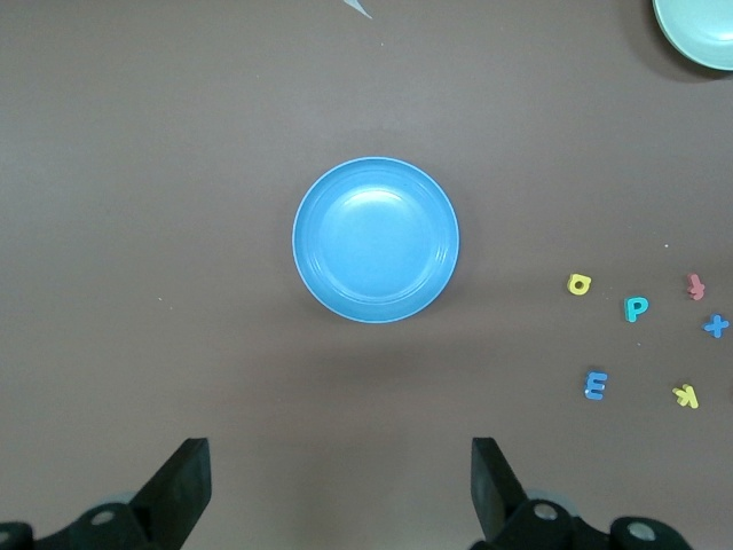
Question: what depth is the spot at (603, 253) at
Give it in centimetres. Use a full sentence.
Answer: The spot at (603, 253) is at a depth of 54.8 centimetres.

Question: Which is farther out, the spot at (40, 453) or the spot at (78, 36)? Use a full sentence.
Answer: Between the spot at (40, 453) and the spot at (78, 36), the object deeper in the scene is the spot at (40, 453).

Question: Depth estimate for the spot at (677, 88), please. Give it in centimetres. Use a full sentence.
Answer: As far as I can tell, the spot at (677, 88) is 51.4 centimetres from the camera.

Question: Estimate the distance from the camera to the spot at (156, 114). Give it in centimetres. Use a full sentence.
Answer: From where the picture was taken, the spot at (156, 114) is about 52.9 centimetres away.

Question: Determine the distance from the spot at (677, 88) to the spot at (156, 114). Give it in centimetres. Use a full sentence.
Answer: The Euclidean distance from the spot at (677, 88) to the spot at (156, 114) measures 61.7 centimetres.

Question: The spot at (603, 253) to the spot at (78, 36), how far? Give it in centimetres. Use a full sentence.
Answer: In the real scene, the spot at (603, 253) and the spot at (78, 36) are separated by 68.1 centimetres, point to point.

